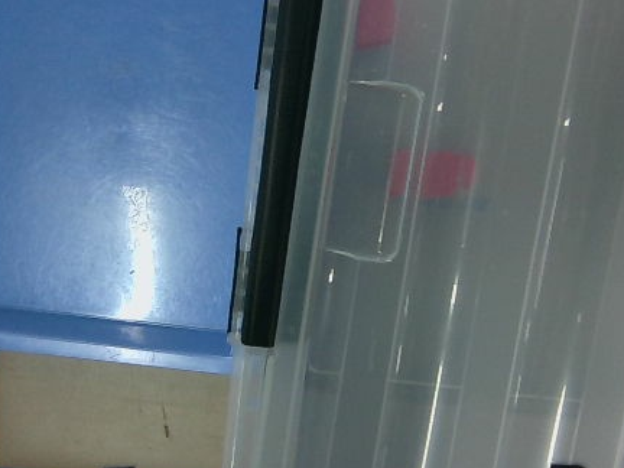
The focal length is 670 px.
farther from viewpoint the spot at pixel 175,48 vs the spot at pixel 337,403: the spot at pixel 175,48
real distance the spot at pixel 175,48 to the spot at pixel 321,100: 19.9 cm
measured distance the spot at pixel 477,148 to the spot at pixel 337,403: 15.0 cm
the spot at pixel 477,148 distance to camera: 34.1 cm
